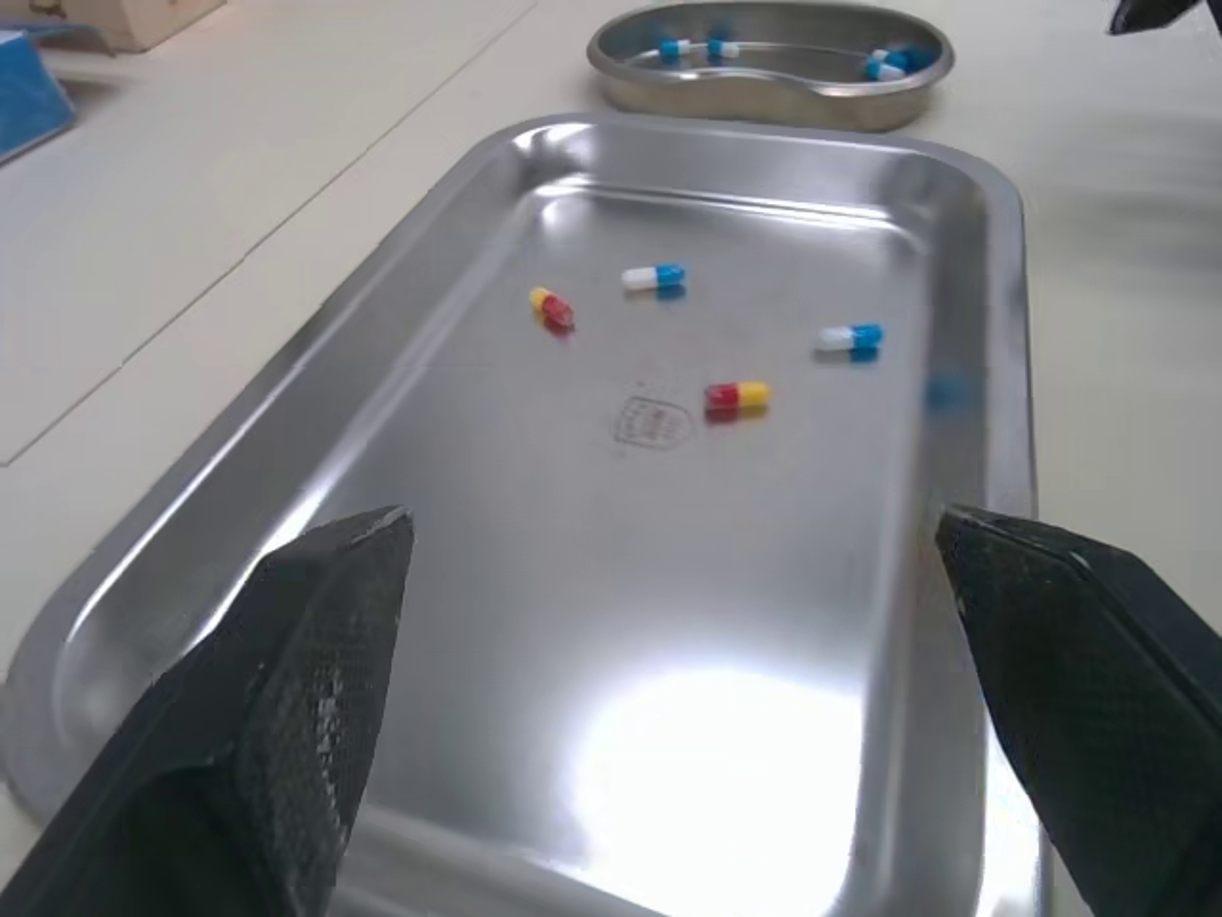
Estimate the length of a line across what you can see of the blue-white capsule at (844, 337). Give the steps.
Actual size ≈ 2.1 cm
Endpoints: (818, 337), (883, 337)
Size in the image = 883 − 818 = 65 px
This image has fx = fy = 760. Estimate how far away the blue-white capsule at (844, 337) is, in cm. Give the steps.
Depth = focal length × actual size / size in the image = 760 × 2.1 / 65 = 24.6 cm
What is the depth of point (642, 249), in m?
0.30
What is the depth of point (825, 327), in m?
0.26
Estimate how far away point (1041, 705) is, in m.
0.08
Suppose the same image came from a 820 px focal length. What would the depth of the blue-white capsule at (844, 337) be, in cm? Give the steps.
Depth = focal length × actual size / size in the image = 820 × 2.1 / 65 = 26.5 cm
